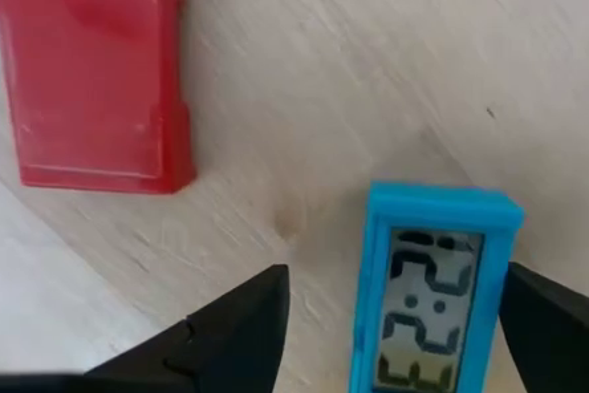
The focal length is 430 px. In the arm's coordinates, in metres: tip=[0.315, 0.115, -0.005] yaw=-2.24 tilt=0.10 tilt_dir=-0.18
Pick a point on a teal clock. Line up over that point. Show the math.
Teal clock: pixel (426, 304)
Where the gripper would land: (399, 282)
Gap right in the picture ~ 0.007 m
Gap up in the picture ~ -0.004 m
Picture right, in the arm's axes = (cos(yaw), sin(yaw)) = (cos(-2.24), sin(-2.24)) = (-0.620, -0.784)
Picture up, in the arm's axes = (-sin(yaw), cos(yaw)) = (0.784, -0.620)
Move = gap right * picture right + gap up * picture up = 0.007 * (-0.620, -0.784) + (-0.004) * (0.784, -0.620) = (-0.007, -0.003) m
Target = tip + move = (0.315, 0.115) + (-0.007, -0.003) = (0.308, 0.112) m
Distance to move = sqrt((-0.007)**2 + (-0.003)**2) = 0.008 m
Lined up before the move (within 0.02 m)? 0.008 < 0.02, so yes
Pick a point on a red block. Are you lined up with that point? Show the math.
Red block: pixel (100, 81)
Where the gripper would land: (399, 282)
Gap right in the picture ~ -0.063 m
Gap up in the picture ~ 0.049 m
Picture right, in the arm's axes = (cos(yaw), sin(yaw)) = (cos(-2.24), sin(-2.24)) = (-0.620, -0.784)
Picture up, in the arm's axes = (-sin(yaw), cos(yaw)) = (0.784, -0.620)
Move = gap right * picture right + gap up * picture up = -0.063 * (-0.620, -0.784) + 0.049 * (0.784, -0.620) = (0.077, 0.019) m
Target = tip + move = (0.315, 0.115) + (0.077, 0.019) = (0.392, 0.134) m
Distance to move = sqrt(0.077**2 + 0.019**2) = 0.079 m
Lined up (within 0.02 m)? 0.079 >= 0.02, so no
